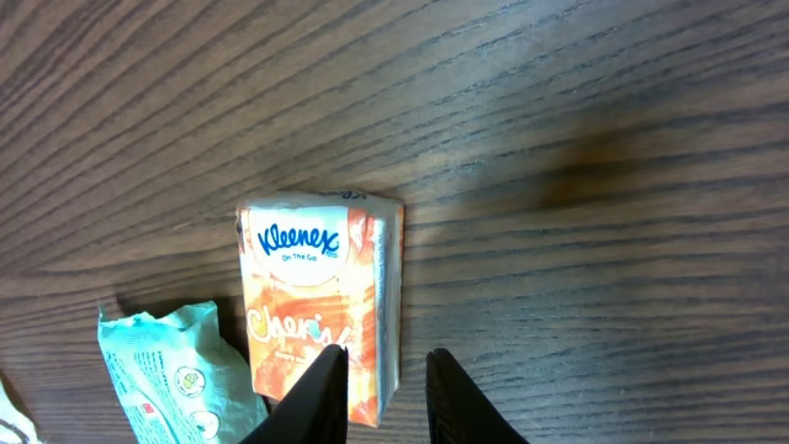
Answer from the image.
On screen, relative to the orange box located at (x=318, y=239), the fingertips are lower.
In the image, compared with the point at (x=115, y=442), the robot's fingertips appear higher.
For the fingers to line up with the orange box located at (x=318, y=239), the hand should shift 22mm to the left.
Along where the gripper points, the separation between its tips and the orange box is 34mm.
